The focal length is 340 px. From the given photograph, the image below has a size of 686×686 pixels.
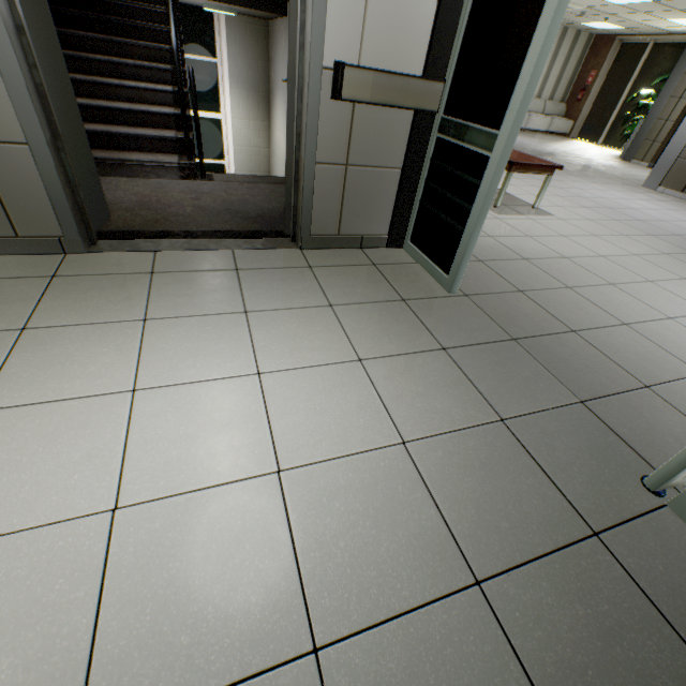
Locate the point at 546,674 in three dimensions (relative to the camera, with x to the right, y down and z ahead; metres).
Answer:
(0.52, 0.85, 0.88)

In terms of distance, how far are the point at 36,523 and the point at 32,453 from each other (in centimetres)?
27

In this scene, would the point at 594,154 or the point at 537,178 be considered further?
the point at 594,154

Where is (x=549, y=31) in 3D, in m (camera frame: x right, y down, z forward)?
(0.93, -1.41, 1.55)

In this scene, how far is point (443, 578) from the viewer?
1.02 meters

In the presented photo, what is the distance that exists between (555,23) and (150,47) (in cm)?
443

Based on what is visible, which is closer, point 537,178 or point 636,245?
point 636,245

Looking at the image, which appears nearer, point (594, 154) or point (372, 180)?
point (372, 180)

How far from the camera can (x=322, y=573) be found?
0.99 meters

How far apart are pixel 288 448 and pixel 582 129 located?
1872 centimetres

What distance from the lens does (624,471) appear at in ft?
4.62

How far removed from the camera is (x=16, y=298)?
1.76 meters

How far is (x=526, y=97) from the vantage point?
1.71m

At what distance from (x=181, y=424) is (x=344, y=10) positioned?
7.47 feet

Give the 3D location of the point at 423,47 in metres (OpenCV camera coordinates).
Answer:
(0.49, -1.80, 2.09)

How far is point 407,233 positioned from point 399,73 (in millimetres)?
1055

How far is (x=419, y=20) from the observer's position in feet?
6.55

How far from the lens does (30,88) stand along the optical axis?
5.52ft

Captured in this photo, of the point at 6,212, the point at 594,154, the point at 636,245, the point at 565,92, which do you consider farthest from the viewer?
the point at 565,92

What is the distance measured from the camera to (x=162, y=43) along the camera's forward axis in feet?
13.7

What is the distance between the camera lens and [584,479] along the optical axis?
1351 mm

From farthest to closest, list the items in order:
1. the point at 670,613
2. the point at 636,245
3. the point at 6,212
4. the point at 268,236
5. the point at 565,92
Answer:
the point at 565,92
the point at 636,245
the point at 268,236
the point at 6,212
the point at 670,613

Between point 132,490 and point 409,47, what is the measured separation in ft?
8.77
